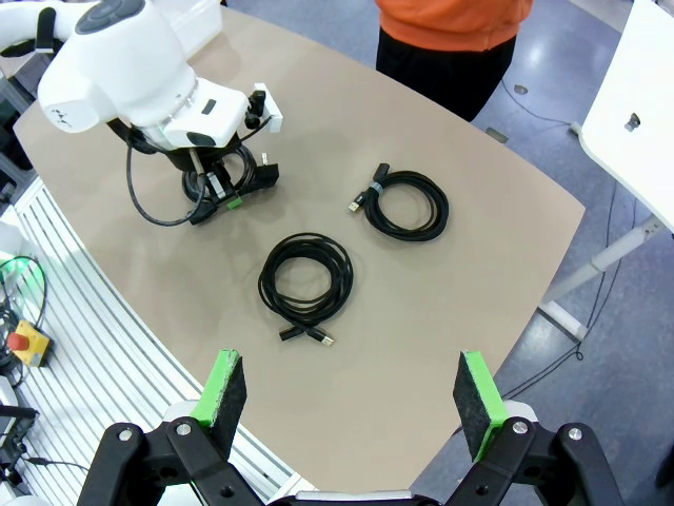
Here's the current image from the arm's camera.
Query: Verify: the spot at (163, 408) has smaller depth from the camera than the spot at (293, 324).
Result: nope
Query: From where this photo was taken, how far away is the spot at (318, 100), in cm? A rough figure will do. Just the number.
Result: 64
Query: Depth order question: does the spot at (557, 135) come after the spot at (470, 346) going away from the camera?
Result: yep
Query: As seen in the photo, which lies farther from the camera: the spot at (206, 309) or the spot at (586, 71)?
Result: spot at (586, 71)
Query: Work out how far the spot at (470, 346) is from the spot at (557, 135). In cm, please. A rough figure will do. Just the number.
Result: 173
